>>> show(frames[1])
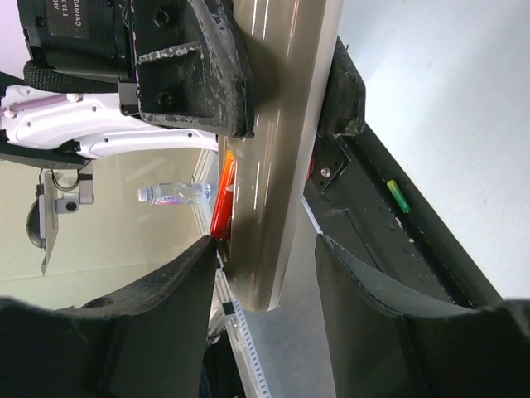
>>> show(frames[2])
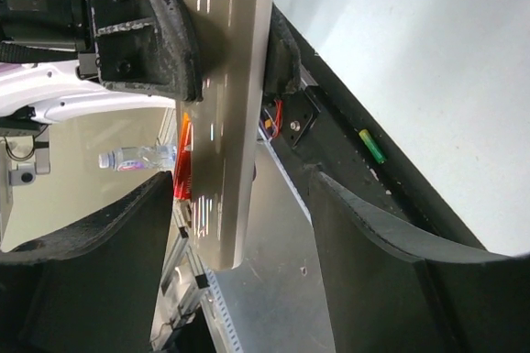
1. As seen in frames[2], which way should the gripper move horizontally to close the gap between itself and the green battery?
right
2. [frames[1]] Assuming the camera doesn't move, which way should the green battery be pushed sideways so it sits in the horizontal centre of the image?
left
